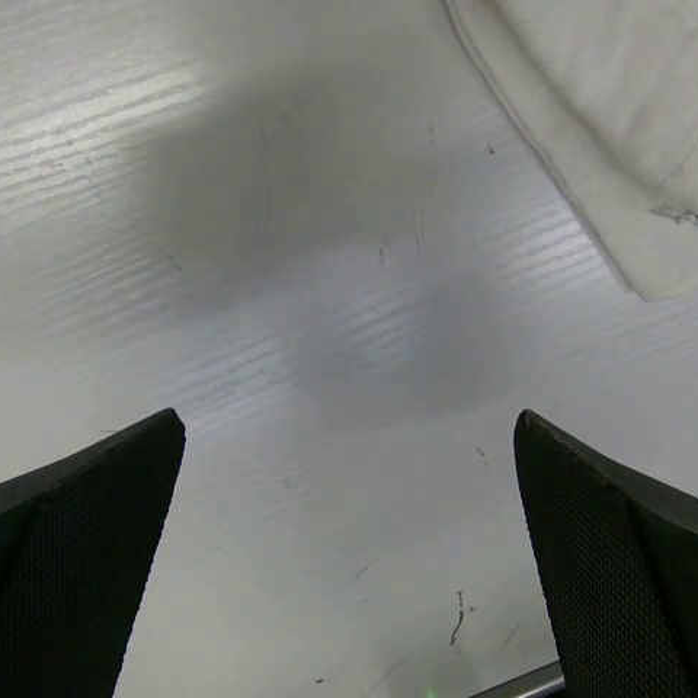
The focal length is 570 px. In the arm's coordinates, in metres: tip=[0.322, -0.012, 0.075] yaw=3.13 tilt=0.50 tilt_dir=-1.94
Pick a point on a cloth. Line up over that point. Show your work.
Cloth: at (669, 112)
Spot straight below the gripper: (318, 328)
Offset right in the image ≈ 0.105 m
Offset up in the image ≈ 0.073 m
Image right, in the arm's axes = (cos(yaw), sin(yaw)) = (cos(3.13), sin(3.13)) = (-1.000, 0.012)
Image up, in the arm's axes = (-sin(yaw), cos(yaw)) = (-0.012, -1.000)
Move = offset right · image right + offset up · image up = 0.105 · (-1.000, 0.012) + 0.073 · (-0.012, -1.000) = (-0.106, -0.072) m
Goal = tip + move = (0.322, -0.012) + (-0.106, -0.072) = (0.216, -0.084) m
Length of the move = √((-0.106)² + (-0.072)²) = 0.128 m
Lined up before moving (within 0.02 m)? 0.128 ≥ 0.02, so no
